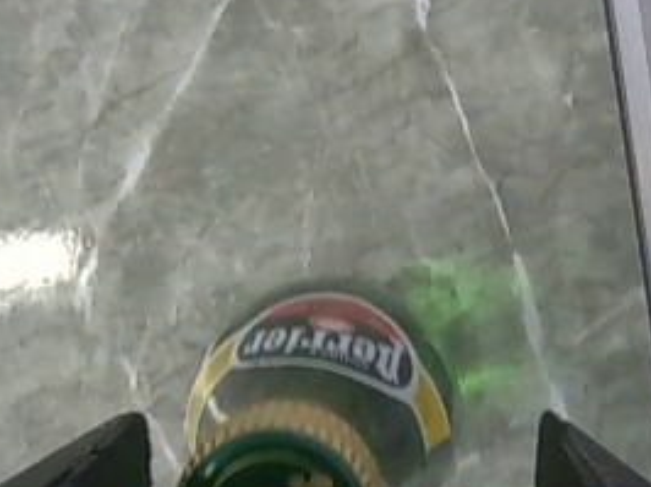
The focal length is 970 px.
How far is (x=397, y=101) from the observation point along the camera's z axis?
1.034 ft

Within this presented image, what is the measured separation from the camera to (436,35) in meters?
0.315

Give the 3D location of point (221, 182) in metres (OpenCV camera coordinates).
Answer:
(-0.033, -0.019, 0.317)

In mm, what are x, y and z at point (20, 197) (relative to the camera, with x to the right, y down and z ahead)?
(-99, -15, 320)

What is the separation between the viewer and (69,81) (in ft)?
1.053

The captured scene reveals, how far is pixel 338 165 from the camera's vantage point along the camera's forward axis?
0.315 meters

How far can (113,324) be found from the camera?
31.7 centimetres

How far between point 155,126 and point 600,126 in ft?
0.473

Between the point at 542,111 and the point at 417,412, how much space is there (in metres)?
0.156

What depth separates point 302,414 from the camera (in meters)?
0.132

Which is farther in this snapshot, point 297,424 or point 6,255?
point 6,255

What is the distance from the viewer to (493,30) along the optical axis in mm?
315

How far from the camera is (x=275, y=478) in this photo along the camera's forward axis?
12.4cm

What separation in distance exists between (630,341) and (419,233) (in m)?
0.077

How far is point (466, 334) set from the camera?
1.019ft

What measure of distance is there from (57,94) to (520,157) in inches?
5.96

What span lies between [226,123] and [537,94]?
10.1 cm

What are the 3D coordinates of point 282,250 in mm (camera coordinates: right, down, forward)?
(-14, 3, 315)

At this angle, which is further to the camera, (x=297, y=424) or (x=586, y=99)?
(x=586, y=99)

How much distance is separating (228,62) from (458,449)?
0.479 feet
